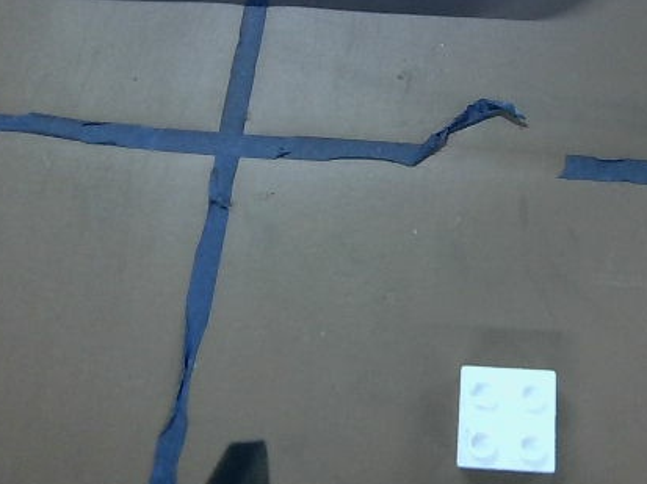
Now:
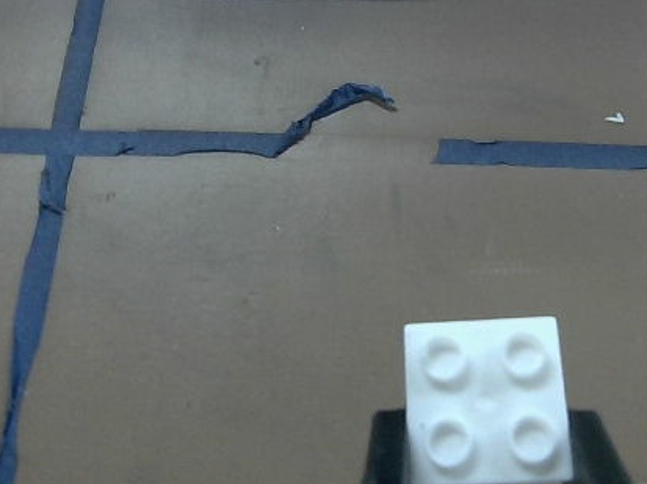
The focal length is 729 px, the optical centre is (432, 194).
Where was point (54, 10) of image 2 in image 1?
[222, 23]
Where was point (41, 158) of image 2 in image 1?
[211, 158]
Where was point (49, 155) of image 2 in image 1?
[217, 156]
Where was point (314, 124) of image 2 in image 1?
[450, 136]
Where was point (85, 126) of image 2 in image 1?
[248, 130]
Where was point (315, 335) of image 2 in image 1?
[446, 332]
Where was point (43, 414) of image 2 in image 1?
[210, 384]
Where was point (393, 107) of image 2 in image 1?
[524, 123]
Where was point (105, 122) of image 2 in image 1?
[266, 128]
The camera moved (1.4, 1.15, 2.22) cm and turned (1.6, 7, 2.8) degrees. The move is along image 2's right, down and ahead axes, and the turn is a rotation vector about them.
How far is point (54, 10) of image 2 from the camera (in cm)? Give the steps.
In image 1: (222, 23)
Lens distortion: small
With the camera's turn undone = (222, 23) rotated by (-1.6, -7, -2.8) degrees = (115, 50)
Shift in x = 115 − 54 = 61 px
Pixels from centre = 115 − 432 = -317 px
Depth = (focal length × move right − pixels from centre × move ahead) / shift = (729 × 1.4 − (-317) × 2.22) / 61 = (1020.6 − (-703.74)) / 61 = 1724.34 / 61 = 28.3 cm
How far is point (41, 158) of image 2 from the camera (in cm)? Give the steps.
In image 1: (211, 158)
Lens distortion: small
With the camera's turn undone = (211, 158) rotated by (-1.6, -7, -2.8) degrees = (109, 191)
Shift in x = 109 − 41 = 68 px
Pixels from centre = 109 − 432 = -323 px
Depth = (focal length × move right − pixels from centre × move ahead) / shift = (729 × 1.4 − (-323) × 2.22) / 68 = (1020.6 − (-717.06)) / 68 = 1737.66 / 68 = 25.6 cm
